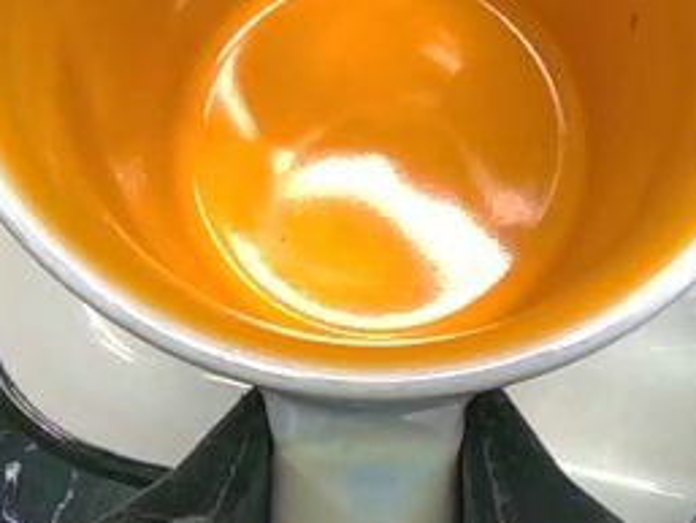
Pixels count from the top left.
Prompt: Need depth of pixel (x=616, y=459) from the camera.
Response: 24.5 centimeters

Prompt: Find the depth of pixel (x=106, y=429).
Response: 24.2 centimeters

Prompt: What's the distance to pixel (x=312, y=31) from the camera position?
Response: 16.0 centimeters

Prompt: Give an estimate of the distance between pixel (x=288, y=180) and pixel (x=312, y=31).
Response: 2.0 centimeters

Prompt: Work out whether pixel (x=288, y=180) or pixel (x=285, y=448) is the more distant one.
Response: pixel (x=288, y=180)

